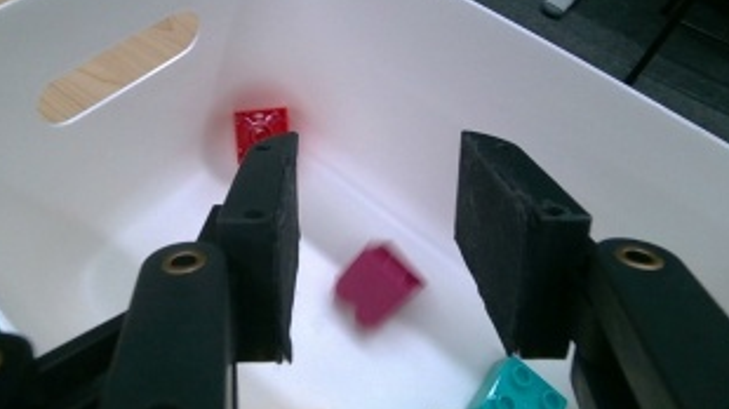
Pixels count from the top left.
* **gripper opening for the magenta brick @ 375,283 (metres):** 0.04
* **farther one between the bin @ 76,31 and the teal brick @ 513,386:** teal brick
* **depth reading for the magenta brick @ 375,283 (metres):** 0.26
